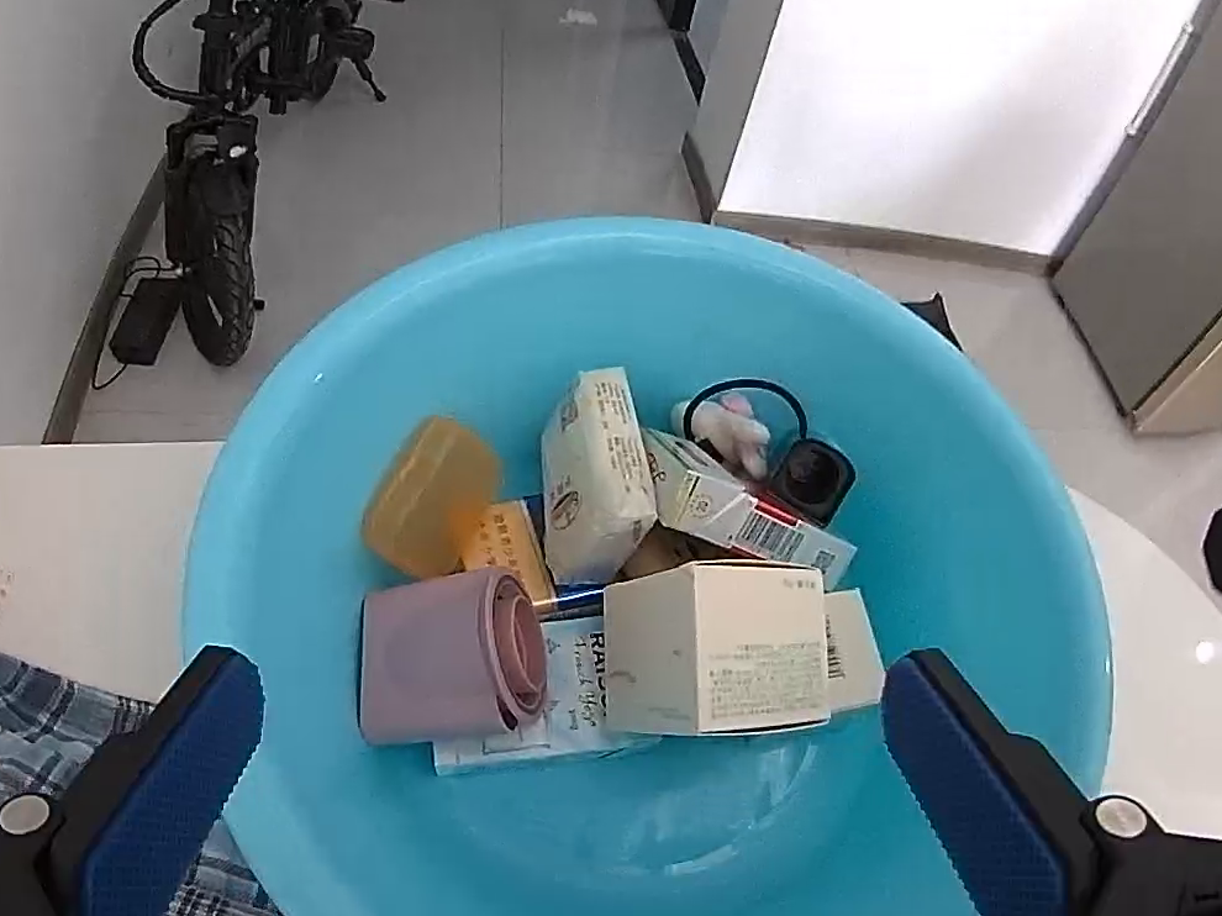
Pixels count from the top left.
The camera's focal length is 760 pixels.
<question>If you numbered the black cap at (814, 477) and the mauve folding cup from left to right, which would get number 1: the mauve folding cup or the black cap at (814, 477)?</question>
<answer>the mauve folding cup</answer>
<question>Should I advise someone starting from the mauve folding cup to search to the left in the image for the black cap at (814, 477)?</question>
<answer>no</answer>
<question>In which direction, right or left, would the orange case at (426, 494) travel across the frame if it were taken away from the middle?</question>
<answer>left</answer>
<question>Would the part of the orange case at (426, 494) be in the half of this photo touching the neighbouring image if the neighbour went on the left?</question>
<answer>yes</answer>
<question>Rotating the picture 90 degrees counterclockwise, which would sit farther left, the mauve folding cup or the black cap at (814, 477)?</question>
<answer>the black cap</answer>
